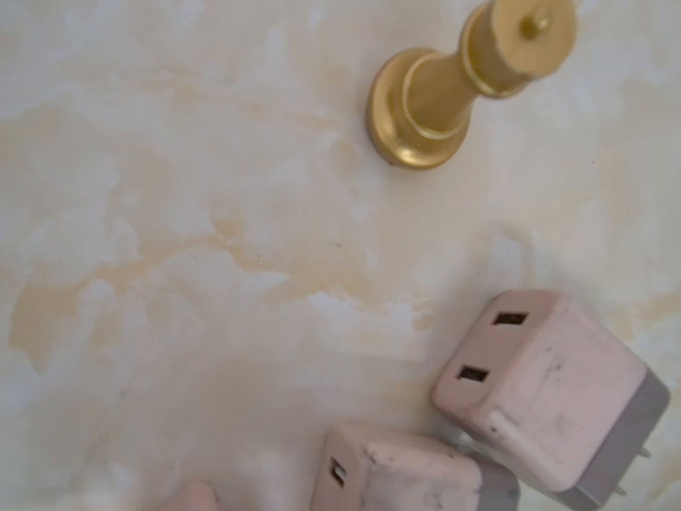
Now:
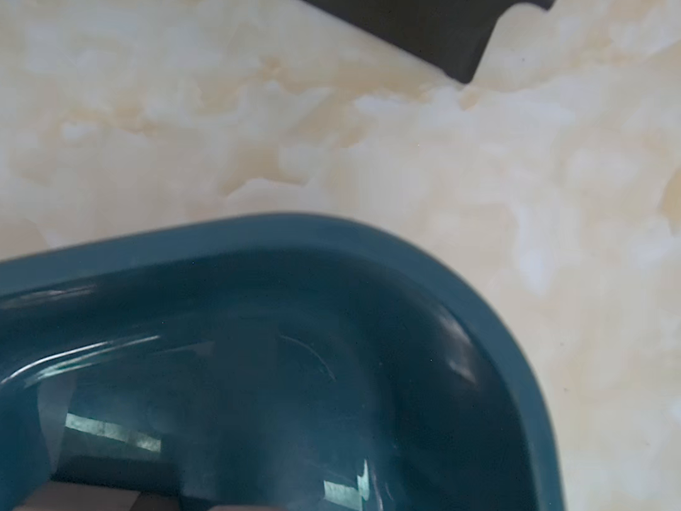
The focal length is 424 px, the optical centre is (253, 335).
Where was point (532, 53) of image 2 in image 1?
out of view
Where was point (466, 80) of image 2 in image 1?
out of view
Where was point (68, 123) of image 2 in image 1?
out of view
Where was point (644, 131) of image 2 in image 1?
out of view
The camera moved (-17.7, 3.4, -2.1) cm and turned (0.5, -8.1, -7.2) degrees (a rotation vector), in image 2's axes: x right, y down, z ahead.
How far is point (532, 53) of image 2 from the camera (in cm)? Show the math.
Same point in image 1: out of view, so can't triangulate
Estimated depth: about 13.2 cm
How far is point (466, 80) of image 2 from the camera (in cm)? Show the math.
Same point in image 1: out of view, so can't triangulate
Estimated depth: about 13.1 cm
